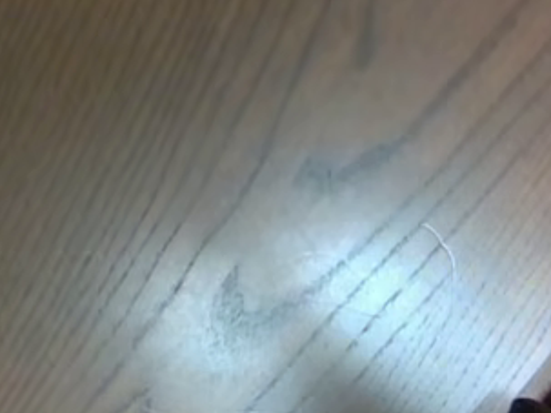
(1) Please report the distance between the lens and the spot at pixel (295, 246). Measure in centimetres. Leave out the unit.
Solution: 26.0
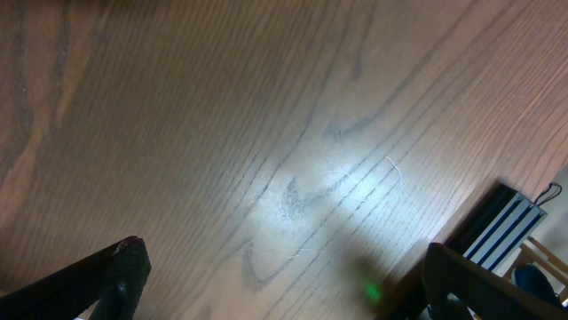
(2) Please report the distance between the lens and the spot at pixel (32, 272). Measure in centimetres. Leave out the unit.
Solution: 23.9
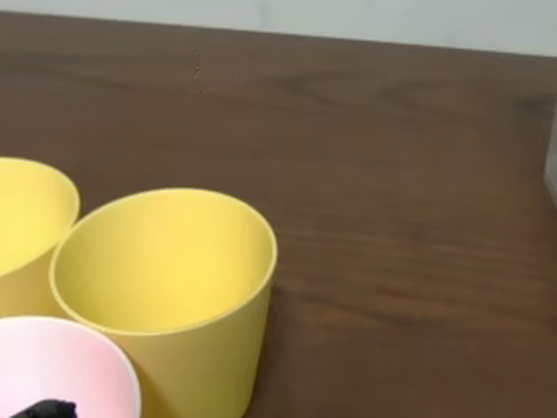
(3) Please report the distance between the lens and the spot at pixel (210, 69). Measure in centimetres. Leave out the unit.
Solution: 54.4
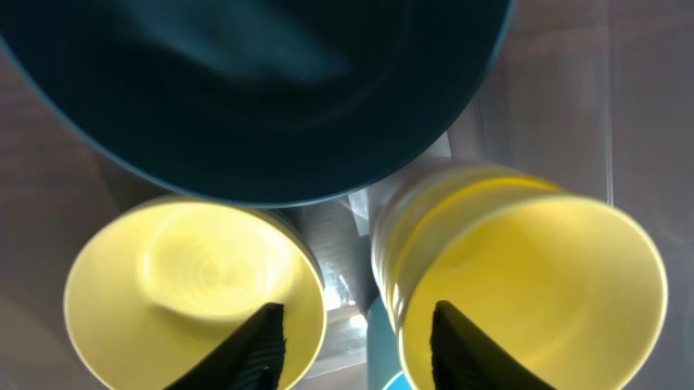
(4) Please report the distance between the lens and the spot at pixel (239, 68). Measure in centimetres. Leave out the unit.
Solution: 18.0
